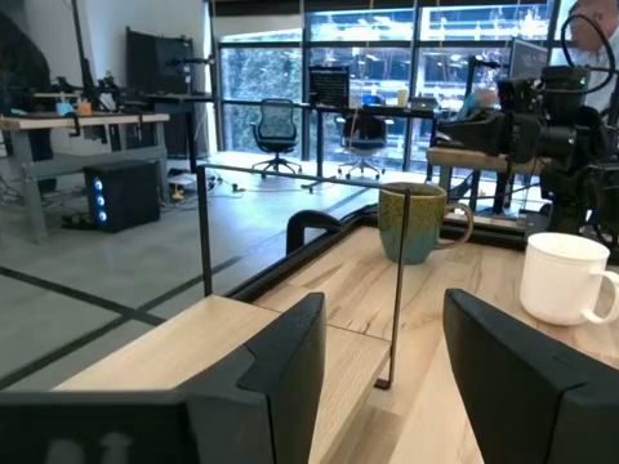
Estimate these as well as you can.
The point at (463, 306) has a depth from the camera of 90 millimetres.
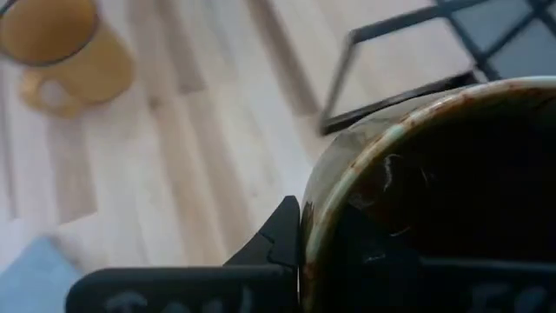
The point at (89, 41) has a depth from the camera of 293 millimetres.
